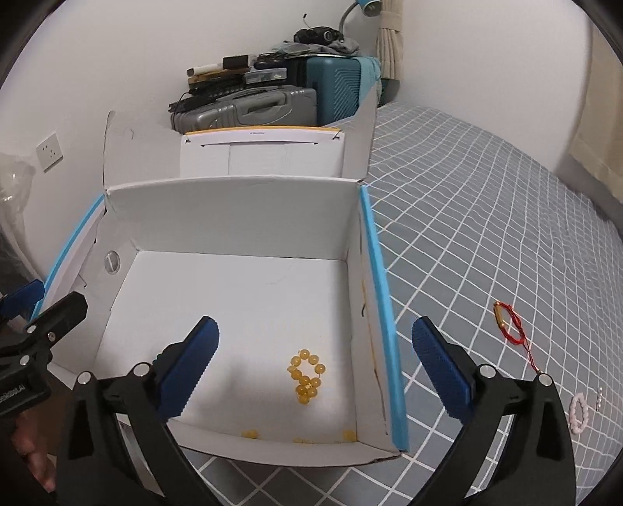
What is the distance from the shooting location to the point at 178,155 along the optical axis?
16.47 inches

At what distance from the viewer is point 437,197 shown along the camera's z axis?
469 millimetres

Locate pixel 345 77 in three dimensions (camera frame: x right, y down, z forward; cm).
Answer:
(10.4, -64.9, 70.5)

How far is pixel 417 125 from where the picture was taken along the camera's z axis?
75.3 cm

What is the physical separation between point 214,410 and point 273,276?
17.6 centimetres

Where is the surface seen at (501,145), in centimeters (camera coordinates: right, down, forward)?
(74.2, -43.8, 68.0)

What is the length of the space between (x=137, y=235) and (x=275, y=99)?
561mm

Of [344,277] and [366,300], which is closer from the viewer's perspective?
[366,300]

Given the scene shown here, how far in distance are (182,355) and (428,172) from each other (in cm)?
63.5

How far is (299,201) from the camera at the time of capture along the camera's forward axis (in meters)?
0.250

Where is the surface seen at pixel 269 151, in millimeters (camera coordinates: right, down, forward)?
(-94, -200, 433)

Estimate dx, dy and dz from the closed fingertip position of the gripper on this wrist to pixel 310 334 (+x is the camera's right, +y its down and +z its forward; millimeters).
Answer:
(-9, 50, 118)

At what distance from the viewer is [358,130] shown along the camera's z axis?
29.7 cm

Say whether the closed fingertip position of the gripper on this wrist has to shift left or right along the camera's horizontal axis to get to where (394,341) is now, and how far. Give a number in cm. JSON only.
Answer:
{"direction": "right", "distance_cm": 4.4}

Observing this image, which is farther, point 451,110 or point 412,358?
point 451,110

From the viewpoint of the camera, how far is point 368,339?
172mm

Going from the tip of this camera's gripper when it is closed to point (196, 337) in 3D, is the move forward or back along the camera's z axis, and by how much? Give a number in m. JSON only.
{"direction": "back", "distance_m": 0.045}

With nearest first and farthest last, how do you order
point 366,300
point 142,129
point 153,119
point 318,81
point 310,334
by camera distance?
point 366,300 < point 310,334 < point 142,129 < point 153,119 < point 318,81

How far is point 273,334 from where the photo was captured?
24.5 cm

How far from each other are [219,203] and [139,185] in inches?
4.44

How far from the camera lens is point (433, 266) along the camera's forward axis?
327 mm

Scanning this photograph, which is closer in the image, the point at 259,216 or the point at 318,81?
the point at 259,216

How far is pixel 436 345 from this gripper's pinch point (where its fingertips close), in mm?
66

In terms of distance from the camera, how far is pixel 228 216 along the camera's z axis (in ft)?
0.869

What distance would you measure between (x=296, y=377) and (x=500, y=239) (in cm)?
46.1

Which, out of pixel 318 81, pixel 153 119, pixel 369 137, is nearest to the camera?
pixel 369 137

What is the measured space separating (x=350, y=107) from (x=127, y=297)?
3.059 feet
